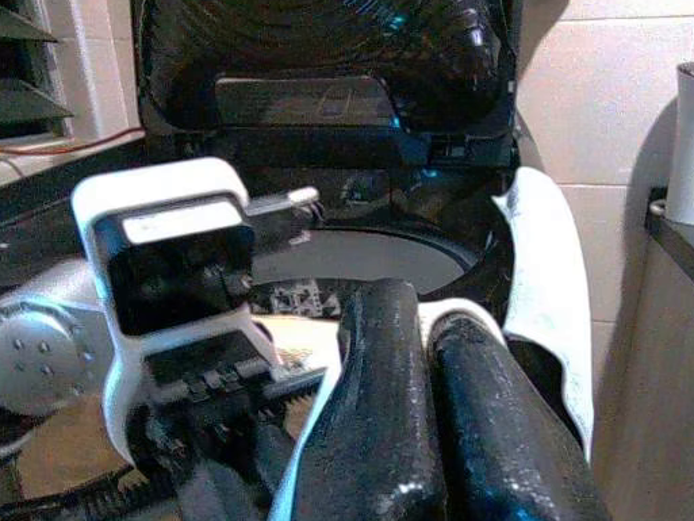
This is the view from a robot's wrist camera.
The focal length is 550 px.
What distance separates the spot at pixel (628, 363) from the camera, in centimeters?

98.4

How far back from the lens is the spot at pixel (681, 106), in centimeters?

81.2

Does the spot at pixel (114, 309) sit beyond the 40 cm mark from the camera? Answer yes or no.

No.

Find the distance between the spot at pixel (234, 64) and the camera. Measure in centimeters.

69.5

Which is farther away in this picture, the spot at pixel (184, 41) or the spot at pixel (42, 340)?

spot at pixel (184, 41)

